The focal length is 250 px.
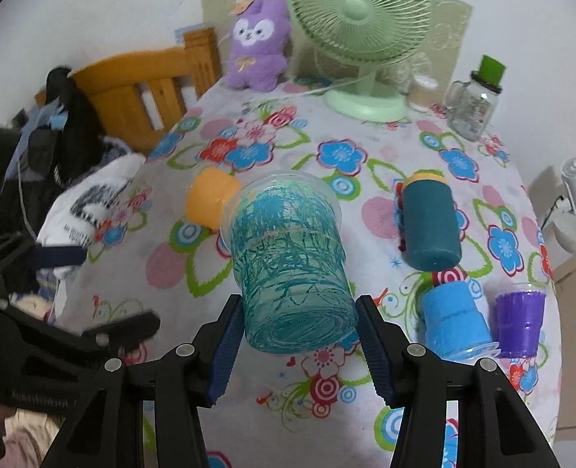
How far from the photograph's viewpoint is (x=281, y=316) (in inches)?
3.72

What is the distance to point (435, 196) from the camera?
0.816ft

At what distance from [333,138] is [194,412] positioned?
40.5cm

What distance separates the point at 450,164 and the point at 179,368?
17.93 inches

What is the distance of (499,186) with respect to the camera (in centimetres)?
33.6

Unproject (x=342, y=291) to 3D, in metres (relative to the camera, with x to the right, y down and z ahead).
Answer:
(0.023, 0.024, 0.102)

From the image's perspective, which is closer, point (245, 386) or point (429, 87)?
point (245, 386)

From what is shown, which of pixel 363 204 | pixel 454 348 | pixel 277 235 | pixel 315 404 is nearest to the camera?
pixel 277 235

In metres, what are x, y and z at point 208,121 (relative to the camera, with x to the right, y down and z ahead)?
(-0.151, -0.212, 0.429)

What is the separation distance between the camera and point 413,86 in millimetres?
422

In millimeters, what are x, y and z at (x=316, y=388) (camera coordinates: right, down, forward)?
(24, 142, 202)

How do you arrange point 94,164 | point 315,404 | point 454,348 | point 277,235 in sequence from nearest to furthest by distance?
point 277,235 → point 454,348 → point 315,404 → point 94,164

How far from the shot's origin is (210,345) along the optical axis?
0.252ft

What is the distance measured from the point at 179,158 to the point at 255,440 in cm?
39.6

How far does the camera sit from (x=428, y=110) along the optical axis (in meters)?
0.46

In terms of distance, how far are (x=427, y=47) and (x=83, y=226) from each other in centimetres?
82.4

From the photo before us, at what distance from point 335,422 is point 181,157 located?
0.41m

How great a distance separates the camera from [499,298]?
0.20 metres

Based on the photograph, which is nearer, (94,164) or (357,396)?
(357,396)

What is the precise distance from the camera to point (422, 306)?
0.22 metres

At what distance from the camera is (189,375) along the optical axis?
6.6cm

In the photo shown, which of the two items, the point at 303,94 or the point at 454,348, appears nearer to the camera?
the point at 454,348

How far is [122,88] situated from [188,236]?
67.8cm
